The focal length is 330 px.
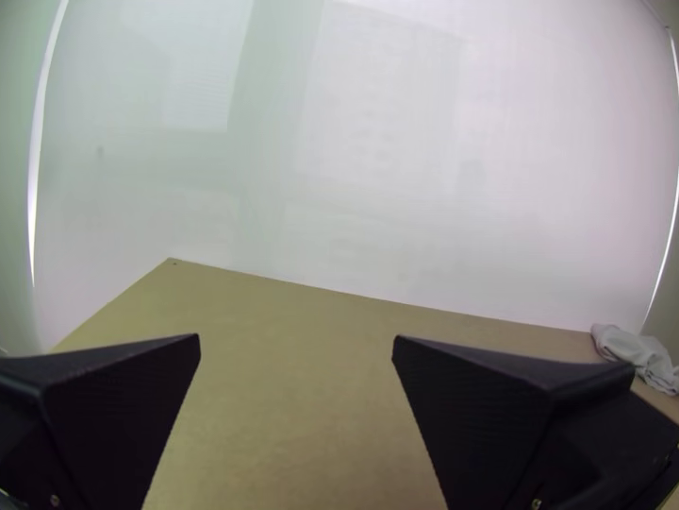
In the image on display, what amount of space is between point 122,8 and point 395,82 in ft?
1.917

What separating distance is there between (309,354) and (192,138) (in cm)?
41.7

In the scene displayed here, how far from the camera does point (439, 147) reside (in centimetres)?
55.6

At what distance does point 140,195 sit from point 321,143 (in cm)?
34.9

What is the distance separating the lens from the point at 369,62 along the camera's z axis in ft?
1.659

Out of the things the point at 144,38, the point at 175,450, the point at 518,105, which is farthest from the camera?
the point at 518,105

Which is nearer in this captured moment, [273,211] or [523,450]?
[523,450]

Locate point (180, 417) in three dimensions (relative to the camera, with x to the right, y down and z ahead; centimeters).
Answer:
(-13.0, 13.9, 22.7)

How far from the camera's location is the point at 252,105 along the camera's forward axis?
50.7cm

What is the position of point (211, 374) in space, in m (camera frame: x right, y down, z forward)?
(-0.126, 0.121, 0.294)

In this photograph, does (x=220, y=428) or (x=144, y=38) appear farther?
(x=144, y=38)

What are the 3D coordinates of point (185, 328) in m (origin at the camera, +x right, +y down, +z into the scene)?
(-0.185, 0.090, 0.358)

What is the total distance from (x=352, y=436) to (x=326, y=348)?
151 millimetres

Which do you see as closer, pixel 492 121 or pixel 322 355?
pixel 322 355

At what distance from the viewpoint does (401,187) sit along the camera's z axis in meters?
0.568

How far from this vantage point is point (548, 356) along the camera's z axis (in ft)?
1.638

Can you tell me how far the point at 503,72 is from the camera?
1.720 ft

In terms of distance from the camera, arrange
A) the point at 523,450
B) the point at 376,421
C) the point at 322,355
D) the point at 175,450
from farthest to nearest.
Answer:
the point at 322,355 → the point at 376,421 → the point at 175,450 → the point at 523,450

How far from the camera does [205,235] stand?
555 mm

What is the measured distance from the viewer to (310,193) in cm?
55.6

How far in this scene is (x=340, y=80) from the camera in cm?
51.1

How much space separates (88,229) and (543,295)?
1.015 meters

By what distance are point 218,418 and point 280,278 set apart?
359 mm
